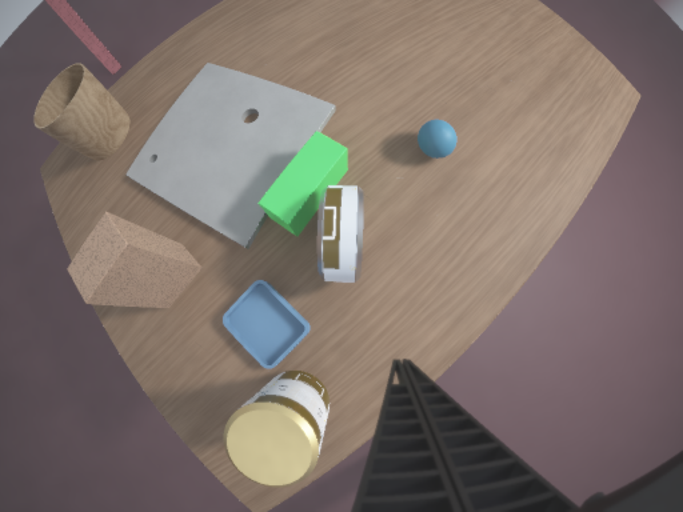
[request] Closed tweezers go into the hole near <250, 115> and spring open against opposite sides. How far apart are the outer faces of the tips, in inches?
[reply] roughly 0.8 inches
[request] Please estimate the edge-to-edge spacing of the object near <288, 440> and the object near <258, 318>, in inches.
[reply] roughly 0.3 inches
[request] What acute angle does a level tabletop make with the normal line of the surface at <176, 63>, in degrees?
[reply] roughly 90°
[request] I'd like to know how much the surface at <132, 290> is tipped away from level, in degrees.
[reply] roughly 90°
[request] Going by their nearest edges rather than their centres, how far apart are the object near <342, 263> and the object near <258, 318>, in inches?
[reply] roughly 1.8 inches
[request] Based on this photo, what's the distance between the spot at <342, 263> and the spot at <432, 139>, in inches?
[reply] roughly 6.4 inches
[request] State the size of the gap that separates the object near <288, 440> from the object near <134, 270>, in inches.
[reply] roughly 5.4 inches
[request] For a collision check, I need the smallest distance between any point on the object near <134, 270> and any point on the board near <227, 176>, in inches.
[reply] roughly 1.3 inches
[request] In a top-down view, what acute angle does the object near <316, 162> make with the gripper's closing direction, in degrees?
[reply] roughly 57°
